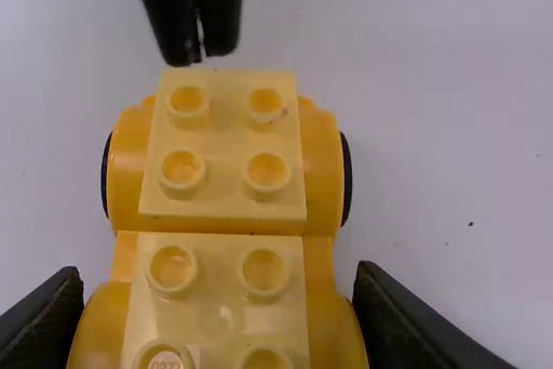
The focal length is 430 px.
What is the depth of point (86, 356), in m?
0.07
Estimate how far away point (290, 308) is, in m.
0.07
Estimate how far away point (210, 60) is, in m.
0.15
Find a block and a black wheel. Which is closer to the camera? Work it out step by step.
Block: at (216, 320), depth ≈ 7.3 cm
Black wheel: at (346, 145), depth ≈ 10.6 cm
Compare the depths: 7.3 < 10.6
Answer: block
